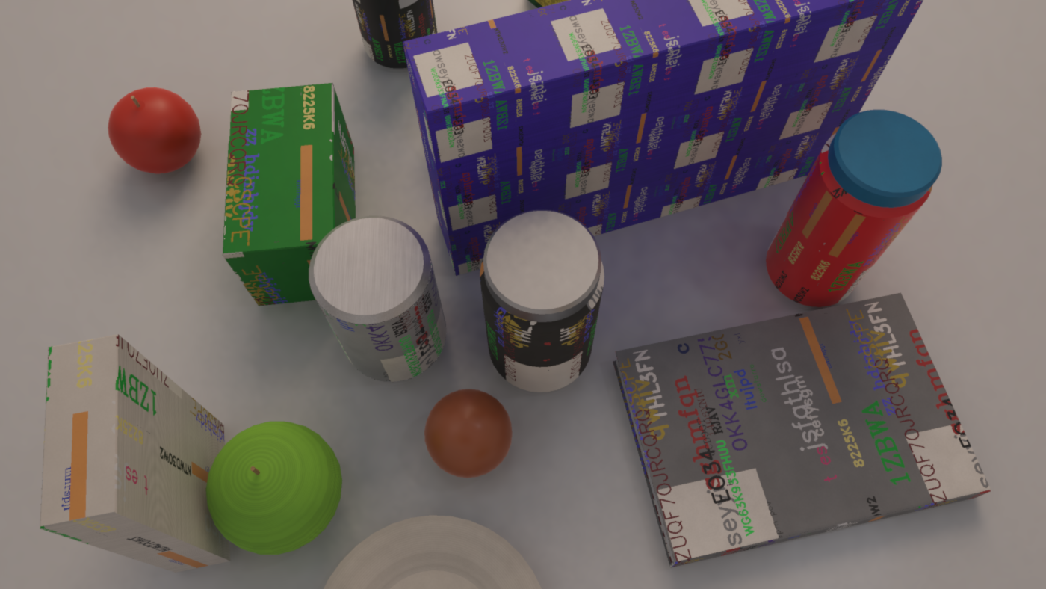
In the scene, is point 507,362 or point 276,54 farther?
point 276,54

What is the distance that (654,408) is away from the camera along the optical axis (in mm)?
550

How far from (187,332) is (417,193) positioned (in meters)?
0.198

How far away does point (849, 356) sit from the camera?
0.565m

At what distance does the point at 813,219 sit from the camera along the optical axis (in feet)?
1.709

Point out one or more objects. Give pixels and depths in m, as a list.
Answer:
- book [793, 428]: 0.544 m
- jar [852, 205]: 0.485 m

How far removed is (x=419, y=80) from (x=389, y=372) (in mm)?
204

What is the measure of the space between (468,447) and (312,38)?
40.7cm

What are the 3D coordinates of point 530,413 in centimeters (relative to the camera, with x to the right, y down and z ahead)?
(0.5, 8.2, 57.0)

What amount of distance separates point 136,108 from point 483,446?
1.191ft

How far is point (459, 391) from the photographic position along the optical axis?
532 millimetres

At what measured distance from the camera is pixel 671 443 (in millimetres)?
540

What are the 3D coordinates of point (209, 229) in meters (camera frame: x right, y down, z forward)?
(-0.241, -0.050, 0.635)

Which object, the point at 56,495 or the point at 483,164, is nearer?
the point at 56,495

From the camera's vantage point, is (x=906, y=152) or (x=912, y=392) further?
(x=912, y=392)

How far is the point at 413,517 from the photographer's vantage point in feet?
1.728

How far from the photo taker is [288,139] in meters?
0.573

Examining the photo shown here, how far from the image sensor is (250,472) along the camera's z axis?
48.0cm
